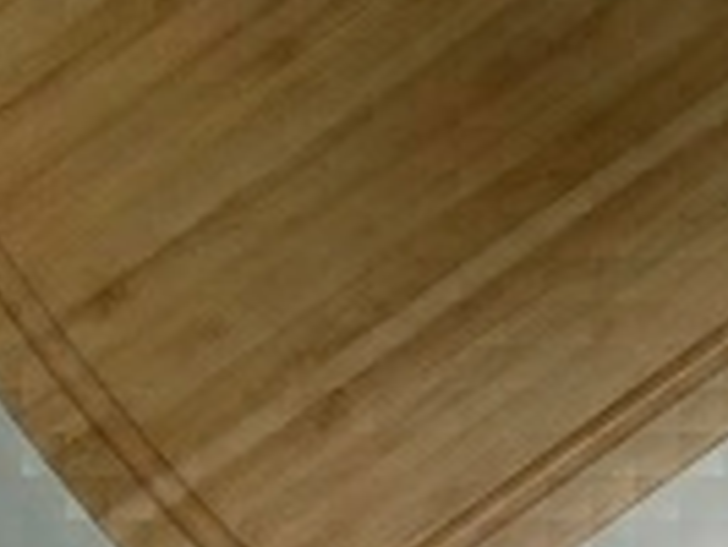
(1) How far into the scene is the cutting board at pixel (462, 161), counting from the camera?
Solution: 44.2cm.
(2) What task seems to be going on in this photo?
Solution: No clear task can be made out, as the view shows only a wooden board on a pale surface.
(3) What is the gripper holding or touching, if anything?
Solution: No gripper can be seen in the photo, so nothing is seen being held or touched.
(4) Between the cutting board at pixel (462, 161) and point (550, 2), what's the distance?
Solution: 4.8cm.
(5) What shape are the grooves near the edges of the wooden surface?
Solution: They are straight, narrow lines running alongside the edges.
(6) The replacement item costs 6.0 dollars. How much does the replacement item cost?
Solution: 6.0 dollars
